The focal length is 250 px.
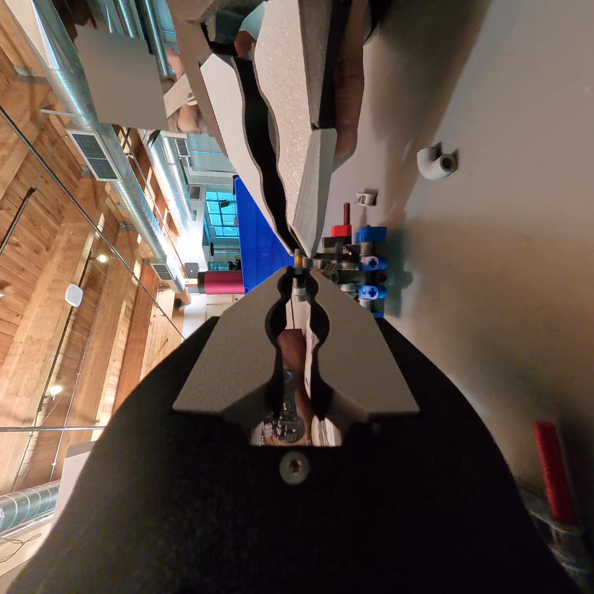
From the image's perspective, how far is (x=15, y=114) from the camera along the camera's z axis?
2.635m

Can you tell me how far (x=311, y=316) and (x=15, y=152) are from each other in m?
3.994

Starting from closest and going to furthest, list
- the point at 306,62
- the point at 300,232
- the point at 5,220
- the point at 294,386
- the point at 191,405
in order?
the point at 191,405 → the point at 306,62 → the point at 300,232 → the point at 294,386 → the point at 5,220

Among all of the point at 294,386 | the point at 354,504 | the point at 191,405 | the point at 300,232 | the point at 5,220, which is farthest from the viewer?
the point at 5,220

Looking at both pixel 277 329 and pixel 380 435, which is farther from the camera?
pixel 277 329

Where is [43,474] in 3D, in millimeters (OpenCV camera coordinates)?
(-3041, 2126, 2986)

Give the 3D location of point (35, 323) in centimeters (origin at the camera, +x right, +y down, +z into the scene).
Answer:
(-307.8, 30.7, 292.9)

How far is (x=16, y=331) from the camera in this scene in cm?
286.3

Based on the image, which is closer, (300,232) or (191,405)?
(191,405)

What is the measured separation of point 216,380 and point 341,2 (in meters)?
0.125

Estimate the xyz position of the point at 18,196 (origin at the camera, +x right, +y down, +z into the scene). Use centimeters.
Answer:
(-321.8, -115.5, 287.6)

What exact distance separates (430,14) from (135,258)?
585.5 centimetres

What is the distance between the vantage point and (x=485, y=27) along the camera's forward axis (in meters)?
0.089

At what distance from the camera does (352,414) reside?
0.066 m

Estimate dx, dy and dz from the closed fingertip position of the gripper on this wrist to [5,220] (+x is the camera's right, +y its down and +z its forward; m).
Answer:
(-3.209, -0.825, 2.590)

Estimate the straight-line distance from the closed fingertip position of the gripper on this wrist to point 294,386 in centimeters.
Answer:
24.3

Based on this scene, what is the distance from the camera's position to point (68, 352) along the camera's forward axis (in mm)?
3561

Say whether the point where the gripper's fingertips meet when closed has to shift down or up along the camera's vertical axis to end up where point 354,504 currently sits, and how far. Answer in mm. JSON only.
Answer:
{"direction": "down", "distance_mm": 52}

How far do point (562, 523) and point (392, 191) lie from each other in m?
0.150

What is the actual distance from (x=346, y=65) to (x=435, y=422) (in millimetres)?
136

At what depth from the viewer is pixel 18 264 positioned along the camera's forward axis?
9.490 ft

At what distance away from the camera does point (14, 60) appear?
2.754m

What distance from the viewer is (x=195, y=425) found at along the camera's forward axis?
0.061 m

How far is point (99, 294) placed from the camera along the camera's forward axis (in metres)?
4.289

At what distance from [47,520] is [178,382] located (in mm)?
3894

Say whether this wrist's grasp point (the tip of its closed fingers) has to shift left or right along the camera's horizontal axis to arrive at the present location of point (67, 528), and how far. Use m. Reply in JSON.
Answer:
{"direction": "left", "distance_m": 0.042}

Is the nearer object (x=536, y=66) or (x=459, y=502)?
(x=459, y=502)
